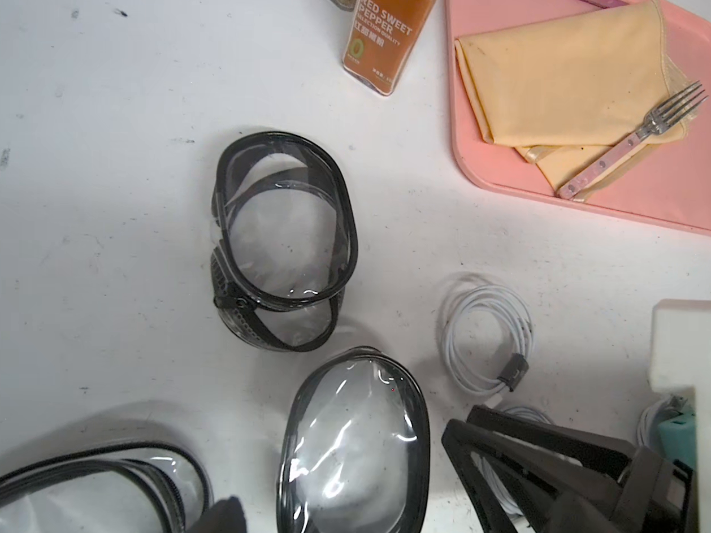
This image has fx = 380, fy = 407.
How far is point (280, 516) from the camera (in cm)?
18.1
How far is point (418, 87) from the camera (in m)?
0.303
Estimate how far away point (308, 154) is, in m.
0.236
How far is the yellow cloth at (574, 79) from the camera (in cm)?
33.7
